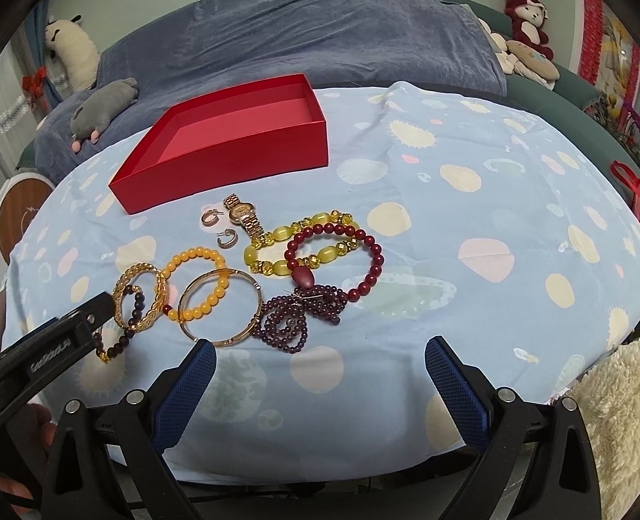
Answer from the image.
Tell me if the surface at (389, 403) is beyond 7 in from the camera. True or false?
false
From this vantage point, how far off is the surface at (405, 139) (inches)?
Depth: 10.7 in.
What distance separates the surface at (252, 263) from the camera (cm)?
Depth: 18.1 cm.
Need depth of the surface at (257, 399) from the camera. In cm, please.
12.6 cm or so.
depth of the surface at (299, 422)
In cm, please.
Its depth is about 11.7 cm.
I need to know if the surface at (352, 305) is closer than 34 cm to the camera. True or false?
true
